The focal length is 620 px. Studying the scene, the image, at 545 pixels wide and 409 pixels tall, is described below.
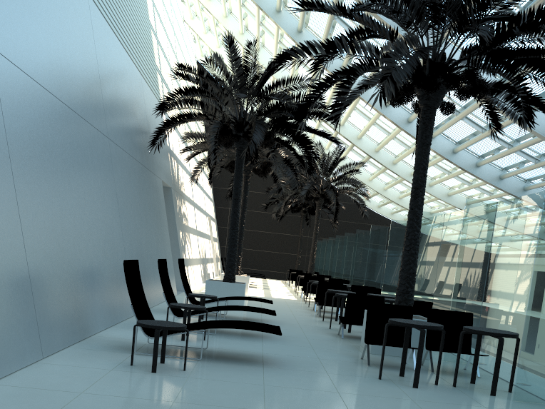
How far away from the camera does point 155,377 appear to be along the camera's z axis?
6313 millimetres

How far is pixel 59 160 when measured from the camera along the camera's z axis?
8.65 metres

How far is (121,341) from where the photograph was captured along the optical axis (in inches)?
334

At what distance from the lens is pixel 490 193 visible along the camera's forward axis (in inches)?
1007

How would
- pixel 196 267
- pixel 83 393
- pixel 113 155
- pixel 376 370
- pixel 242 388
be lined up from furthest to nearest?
pixel 196 267
pixel 113 155
pixel 376 370
pixel 242 388
pixel 83 393

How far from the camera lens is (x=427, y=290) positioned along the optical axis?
12.8 m

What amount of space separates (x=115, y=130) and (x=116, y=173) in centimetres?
102

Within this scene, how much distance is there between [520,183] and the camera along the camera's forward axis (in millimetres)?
22455

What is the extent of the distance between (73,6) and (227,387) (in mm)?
7359

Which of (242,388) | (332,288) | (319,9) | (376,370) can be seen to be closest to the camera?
(242,388)

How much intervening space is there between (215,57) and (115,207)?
698cm

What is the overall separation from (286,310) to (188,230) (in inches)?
300

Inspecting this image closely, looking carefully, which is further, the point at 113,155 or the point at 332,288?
the point at 332,288

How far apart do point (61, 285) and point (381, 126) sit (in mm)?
19618

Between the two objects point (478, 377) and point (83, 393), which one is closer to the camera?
point (83, 393)

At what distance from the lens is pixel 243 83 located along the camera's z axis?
51.9 ft

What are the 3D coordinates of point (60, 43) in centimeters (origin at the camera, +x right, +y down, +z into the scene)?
(-305, -224, 971)

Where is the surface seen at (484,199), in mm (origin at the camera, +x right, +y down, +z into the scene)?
(8808, -188, 26298)

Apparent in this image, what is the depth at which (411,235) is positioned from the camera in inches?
414

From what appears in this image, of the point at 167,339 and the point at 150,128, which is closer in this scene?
the point at 167,339

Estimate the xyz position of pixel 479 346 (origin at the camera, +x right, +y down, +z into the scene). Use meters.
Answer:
(2.76, 1.85, 8.03)

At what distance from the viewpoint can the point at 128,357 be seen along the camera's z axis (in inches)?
287

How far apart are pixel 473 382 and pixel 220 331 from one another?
454 cm
